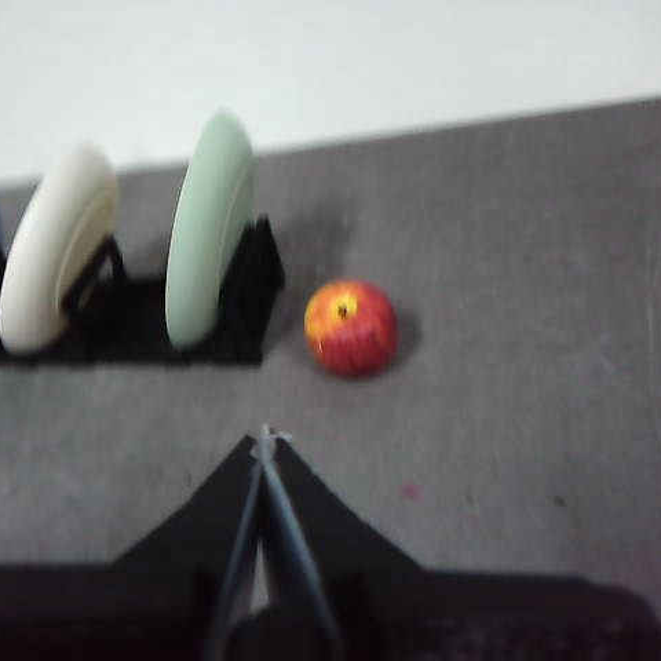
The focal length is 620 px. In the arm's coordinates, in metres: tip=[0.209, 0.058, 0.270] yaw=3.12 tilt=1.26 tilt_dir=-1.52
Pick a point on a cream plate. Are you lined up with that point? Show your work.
Cream plate: pixel (57, 247)
Where the gripper would land if it went straight down: below the image
Offset right in the image: about -0.193 m
Offset up in the image: about 0.326 m
Image right, in the arm's axes = (cos(yaw), sin(yaw)) = (cos(3.12), sin(3.12)) = (-1.000, 0.022)
Image up, in the arm's axes = (-sin(yaw), cos(yaw)) = (-0.022, -1.000)
Move = offset right * image right + offset up * image up = -0.193 * (-1.000, 0.022) + 0.326 * (-0.022, -1.000) = (0.186, -0.330) m
New position = tip + move = (0.209, 0.058) + (0.186, -0.330) = (0.395, -0.272) m
Length of the move = sqrt(0.186^2 + (-0.330)^2) = 0.379 m
Lined up (within 0.02 m)? 0.379 >= 0.02, so no
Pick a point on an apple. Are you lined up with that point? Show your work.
Apple: pixel (349, 325)
Where the gripper would land if it went straight down: below the image
Offset right in the image: about 0.020 m
Offset up in the image: about 0.264 m
Image right, in the arm's axes = (cos(yaw), sin(yaw)) = (cos(3.12), sin(3.12)) = (-1.000, 0.022)
Image up, in the arm's axes = (-sin(yaw), cos(yaw)) = (-0.022, -1.000)
Move = offset right * image right + offset up * image up = 0.020 * (-1.000, 0.022) + 0.264 * (-0.022, -1.000) = (-0.026, -0.264) m
New position = tip + move = (0.209, 0.058) + (-0.026, -0.264) = (0.183, -0.206) m
Length of the move = sqrt((-0.026)^2 + (-0.264)^2) = 0.265 m
Lined up (within 0.02 m)? 0.265 >= 0.02, so no
